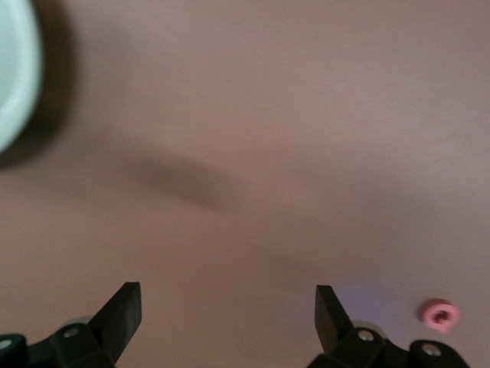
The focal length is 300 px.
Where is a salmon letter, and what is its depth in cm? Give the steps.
Pixel: (439, 314)
Edges: (430, 327), (446, 300)
Apparent span = √((446 − 430)² + (327 − 300)²) = 31 px
Physical span ≈ 3.3 cm
Distance from the camera = focal length × physical span ÷ apparent span = 300 × 3.3 ÷ 31 = 31.9 cm
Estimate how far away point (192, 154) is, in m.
0.250
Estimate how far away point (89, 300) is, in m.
0.298
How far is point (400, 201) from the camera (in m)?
0.266
